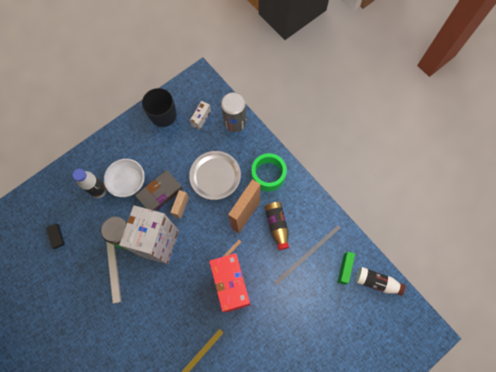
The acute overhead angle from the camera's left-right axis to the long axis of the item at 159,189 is 42°.
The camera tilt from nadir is 17°.
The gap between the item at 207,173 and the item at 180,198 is 0.023 meters.
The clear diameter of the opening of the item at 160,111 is 0.085 meters.
